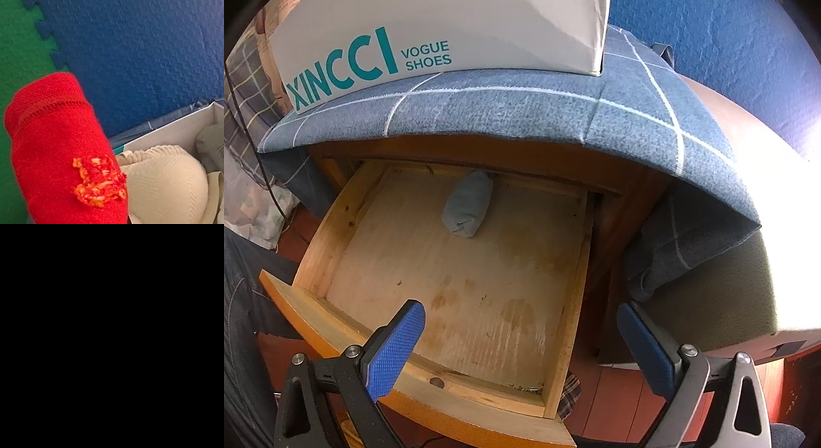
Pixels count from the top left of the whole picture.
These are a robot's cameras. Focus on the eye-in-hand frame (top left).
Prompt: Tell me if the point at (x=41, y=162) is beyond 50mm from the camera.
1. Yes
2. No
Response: 1

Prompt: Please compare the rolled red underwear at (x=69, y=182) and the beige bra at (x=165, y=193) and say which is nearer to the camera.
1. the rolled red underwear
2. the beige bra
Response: 1

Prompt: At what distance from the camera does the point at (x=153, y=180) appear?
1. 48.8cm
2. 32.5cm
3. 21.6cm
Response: 3

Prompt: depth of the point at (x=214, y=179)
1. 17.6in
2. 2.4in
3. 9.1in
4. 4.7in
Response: 3

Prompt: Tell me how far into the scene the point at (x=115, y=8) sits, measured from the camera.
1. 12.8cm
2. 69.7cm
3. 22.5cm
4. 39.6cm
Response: 4

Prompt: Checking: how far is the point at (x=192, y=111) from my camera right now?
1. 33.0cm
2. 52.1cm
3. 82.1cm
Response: 2

